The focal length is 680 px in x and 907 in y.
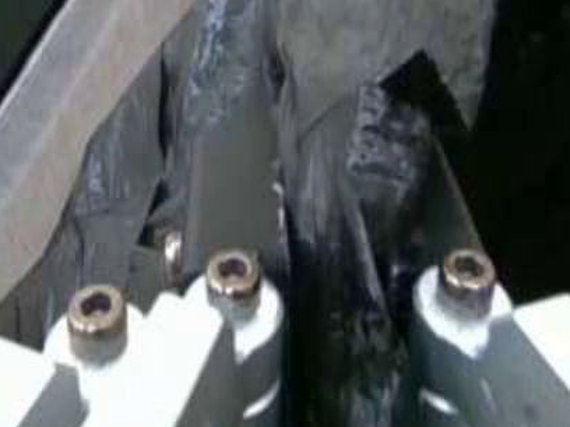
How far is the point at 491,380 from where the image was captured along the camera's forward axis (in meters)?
0.090

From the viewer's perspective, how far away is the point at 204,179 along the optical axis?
11.0 centimetres

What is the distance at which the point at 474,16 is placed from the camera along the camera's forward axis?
0.114m

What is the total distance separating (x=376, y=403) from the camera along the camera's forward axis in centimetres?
9.7

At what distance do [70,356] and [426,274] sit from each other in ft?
0.162

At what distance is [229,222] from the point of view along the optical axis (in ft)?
0.335

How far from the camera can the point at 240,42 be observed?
5.43 inches

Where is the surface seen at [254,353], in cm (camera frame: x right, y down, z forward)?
(-0.4, 1.3, 9.0)

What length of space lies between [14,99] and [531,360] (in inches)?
18.99

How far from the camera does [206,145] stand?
0.117m

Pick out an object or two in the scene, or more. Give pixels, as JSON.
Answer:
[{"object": "crinkled black plastic bag", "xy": [551, 36]}]

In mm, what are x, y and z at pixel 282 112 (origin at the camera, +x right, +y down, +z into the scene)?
(-1, -14, 120)

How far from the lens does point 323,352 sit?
0.101m

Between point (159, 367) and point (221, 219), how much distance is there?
2.7 centimetres

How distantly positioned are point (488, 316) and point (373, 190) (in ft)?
0.069
